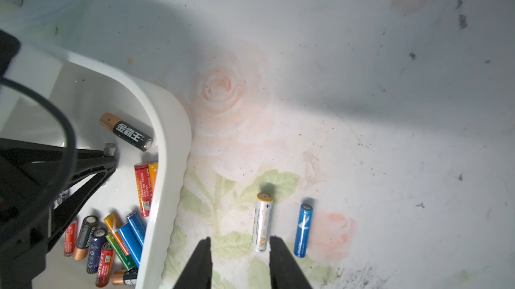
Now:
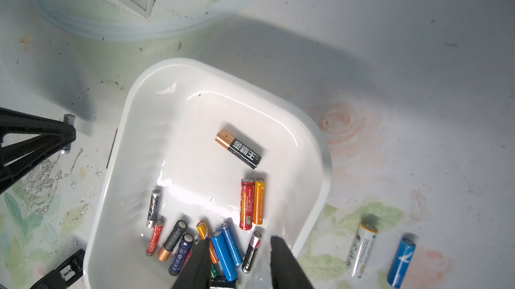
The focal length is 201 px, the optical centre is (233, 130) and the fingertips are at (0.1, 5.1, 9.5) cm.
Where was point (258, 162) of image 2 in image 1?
[145, 143]
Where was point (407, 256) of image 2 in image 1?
[305, 222]
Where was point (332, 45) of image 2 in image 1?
[200, 6]
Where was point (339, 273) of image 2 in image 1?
[249, 249]
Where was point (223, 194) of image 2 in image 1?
[125, 182]
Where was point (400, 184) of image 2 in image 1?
[291, 146]
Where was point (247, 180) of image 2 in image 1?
[141, 164]
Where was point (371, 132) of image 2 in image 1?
[253, 94]
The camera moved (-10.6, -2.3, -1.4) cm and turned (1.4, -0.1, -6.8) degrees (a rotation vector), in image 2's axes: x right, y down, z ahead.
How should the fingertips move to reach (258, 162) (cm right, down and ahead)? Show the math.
Same point in image 1: (145, 143)
Lens distortion: small
Corrected for the turn = (145, 143) rotated by (-1.4, 0.1, 6.8) degrees = (144, 137)
Parallax in x = 144 - 258 = -114 px
Pixels from centre = 144 - 233 = -89 px
Depth = (focal length × move right - pixels from centre × move ahead) / parallax = (201 × (-10.6) - (-89) × (-1.4)) / (-114) = (-2130.6 - 124.6) / (-114) = -2255.2 / (-114) = 19.8 cm
Right of the camera ≈ 2.4 cm
Down from the camera ≈ 3.0 cm
Offset = (right, down, depth) - fingertips = (2.4, 3.0, 19.8) - (0.1, 5.1, 9.5) = (2.3, -2.1, 10.3) cm
Would closing now pinch that exact spot? no
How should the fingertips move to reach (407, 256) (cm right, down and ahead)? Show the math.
Same point in image 1: (305, 222)
Lens distortion: small
Corrected for the turn = (305, 222) rotated by (-1.4, 0.1, 6.8) degrees = (294, 236)
Parallax in x = 294 - 407 = -113 px
Pixels from centre = 294 - 233 = 61 px
Depth = (focal length × move right - pixels from centre × move ahead) / parallax = (201 × (-10.6) - 61 × (-1.4)) / (-113) = (-2130.6 - (-85.4)) / (-113) = -2045.2 / (-113) = 18.1 cm
Right of the camera ≈ 15.7 cm
Down from the camera ≈ 10.6 cm
Offset = (right, down, depth) - fingertips = (15.7, 10.6, 18.1) - (0.1, 5.1, 9.5) = (15.6, 5.5, 8.6) cm
Would closing now pinch that exact spot? no
